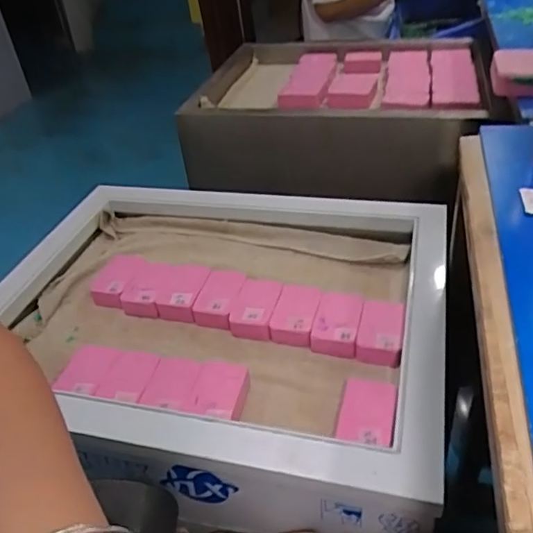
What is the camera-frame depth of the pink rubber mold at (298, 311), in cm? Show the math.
Opposite edges: (301, 285), (287, 344)
True size parallel to the image plane ≈ 6.5 cm
Apparent size = √((301 - 287)² + (344 - 285)²) = 61 px
Focal length ≈ 530 px
Depth = focal length × true size / apparent size = 530 × 6.5 / 61 = 56.5 cm
